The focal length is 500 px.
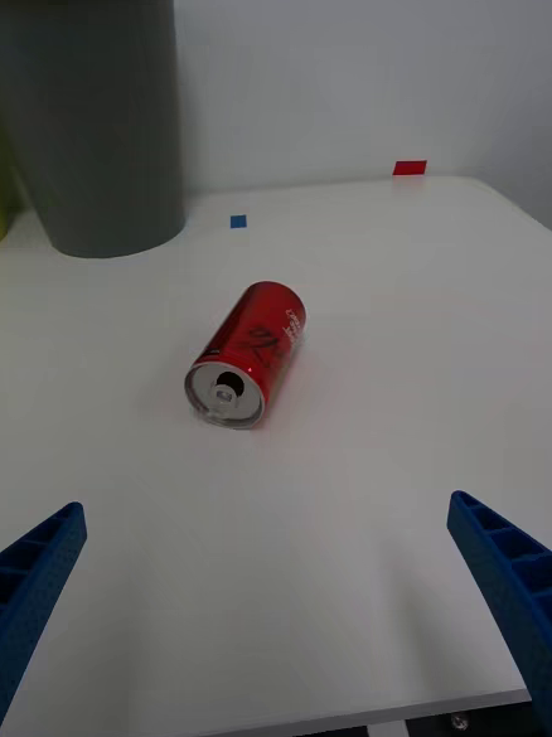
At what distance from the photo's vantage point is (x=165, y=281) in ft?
1.556

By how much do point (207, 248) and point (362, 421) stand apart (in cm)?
29.4

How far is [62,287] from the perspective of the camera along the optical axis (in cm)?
47.1

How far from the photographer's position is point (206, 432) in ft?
1.029

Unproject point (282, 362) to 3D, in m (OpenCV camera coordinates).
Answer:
(0.004, -0.004, 0.325)

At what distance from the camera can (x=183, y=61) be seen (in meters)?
0.570

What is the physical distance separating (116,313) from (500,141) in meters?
0.566

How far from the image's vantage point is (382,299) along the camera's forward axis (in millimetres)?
436

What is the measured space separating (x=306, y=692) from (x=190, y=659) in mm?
50

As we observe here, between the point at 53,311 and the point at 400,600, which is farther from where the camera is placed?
the point at 53,311

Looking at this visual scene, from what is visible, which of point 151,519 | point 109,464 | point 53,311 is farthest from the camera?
point 53,311

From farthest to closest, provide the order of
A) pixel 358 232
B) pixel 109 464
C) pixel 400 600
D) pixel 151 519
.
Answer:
pixel 358 232
pixel 109 464
pixel 151 519
pixel 400 600

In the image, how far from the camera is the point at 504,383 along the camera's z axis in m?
0.342

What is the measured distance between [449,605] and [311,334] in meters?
0.225

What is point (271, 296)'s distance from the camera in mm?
346

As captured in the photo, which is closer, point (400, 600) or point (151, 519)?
point (400, 600)

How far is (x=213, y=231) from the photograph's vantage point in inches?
22.22

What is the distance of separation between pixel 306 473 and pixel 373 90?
1.740 feet

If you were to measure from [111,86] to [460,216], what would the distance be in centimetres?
39.3

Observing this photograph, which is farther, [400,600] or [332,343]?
[332,343]

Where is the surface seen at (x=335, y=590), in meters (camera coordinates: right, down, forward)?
(0.028, 0.104, 0.230)

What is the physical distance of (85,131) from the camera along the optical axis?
0.434 meters

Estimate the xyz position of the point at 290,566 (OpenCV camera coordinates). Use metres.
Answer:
(0.007, 0.097, 0.241)
